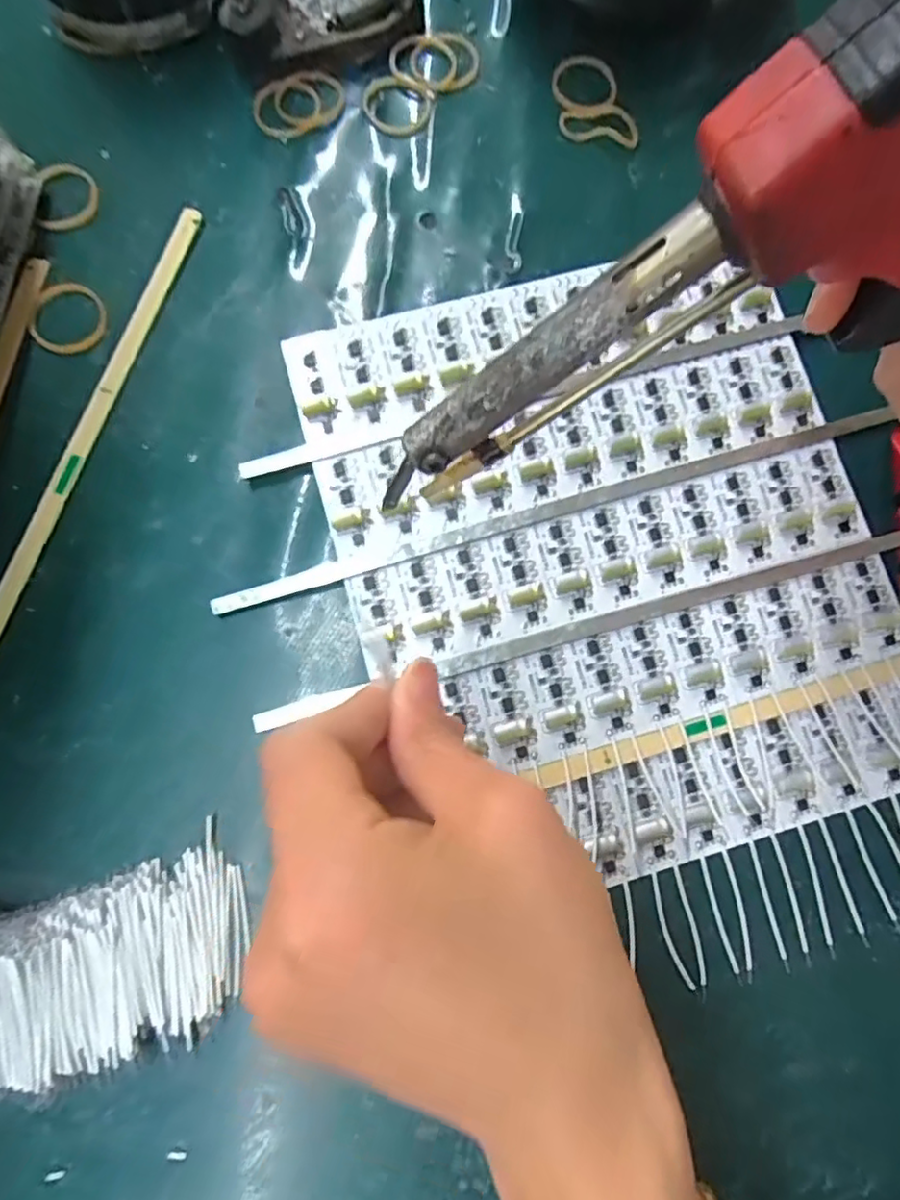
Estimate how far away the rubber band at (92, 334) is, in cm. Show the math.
Opposite edges: (29, 326), (107, 326)
Real span ≈ 3.1 cm
Span in pixels = 107 − 29 = 78 px
Focal length ≈ 620 px
Depth = focal length × real span ÷ span in pixels = 620 × 3.1 ÷ 78 = 24.6 cm
